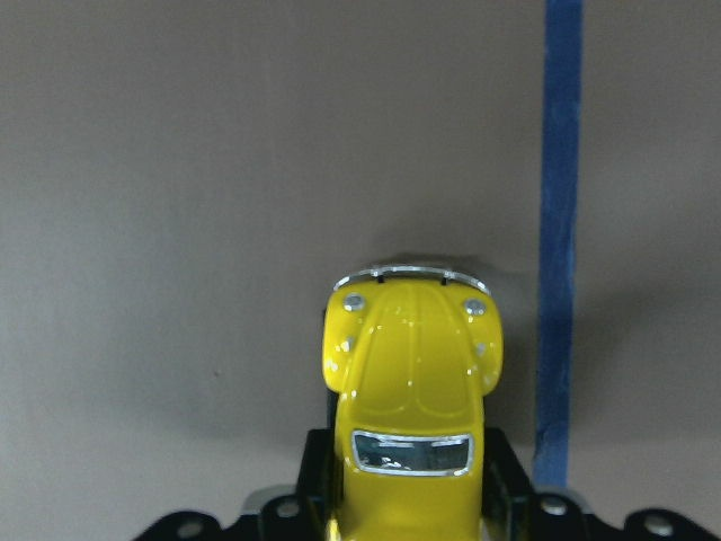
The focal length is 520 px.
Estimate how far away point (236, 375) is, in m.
0.16
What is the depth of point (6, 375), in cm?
16.2
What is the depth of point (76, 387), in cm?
16.2
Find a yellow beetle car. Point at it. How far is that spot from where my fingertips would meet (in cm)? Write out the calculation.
Where the fingertips would meet: at (404, 460), depth ~ 16.0 cm
Yellow beetle car: at (414, 338), depth ~ 13.2 cm
Ahead = object depth - fingertip depth = 13.2 - 16.0 = -2.8 cm
Right of the fingertips ~ 0.0 cm
Down from the fingertips ~ -4.1 cm
Straight-line distance = sqrt(ahead**2 + right**2 + down**2) = sqrt((-2.8)**2 + 0.0**2 + (-4.1)**2) = 5.0 cm
